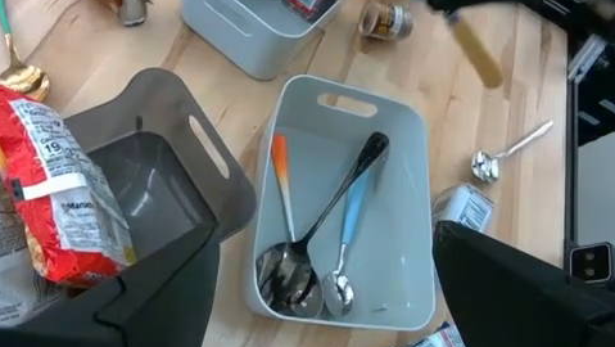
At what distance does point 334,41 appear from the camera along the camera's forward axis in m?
0.490

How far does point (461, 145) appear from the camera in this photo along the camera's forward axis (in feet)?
1.648

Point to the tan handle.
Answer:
(476, 49)

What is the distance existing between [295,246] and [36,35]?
298mm

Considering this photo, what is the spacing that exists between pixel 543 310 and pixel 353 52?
0.458 m

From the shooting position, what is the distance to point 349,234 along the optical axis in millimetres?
393

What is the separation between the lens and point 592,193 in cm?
187.7

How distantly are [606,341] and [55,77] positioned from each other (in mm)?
406

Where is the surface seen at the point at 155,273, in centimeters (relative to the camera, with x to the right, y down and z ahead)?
(-2.8, 1.8, 7.5)

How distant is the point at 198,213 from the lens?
0.350 meters

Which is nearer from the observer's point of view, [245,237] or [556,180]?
[245,237]

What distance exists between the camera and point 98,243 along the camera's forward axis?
0.212m

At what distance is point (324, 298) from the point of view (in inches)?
13.87

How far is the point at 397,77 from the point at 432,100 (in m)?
0.052

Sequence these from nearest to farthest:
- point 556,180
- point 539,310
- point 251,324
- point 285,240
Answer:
1. point 539,310
2. point 251,324
3. point 285,240
4. point 556,180

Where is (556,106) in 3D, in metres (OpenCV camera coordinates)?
(0.356, -0.097, 0.605)

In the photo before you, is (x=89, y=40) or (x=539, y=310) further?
(x=89, y=40)

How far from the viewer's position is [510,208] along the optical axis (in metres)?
0.492
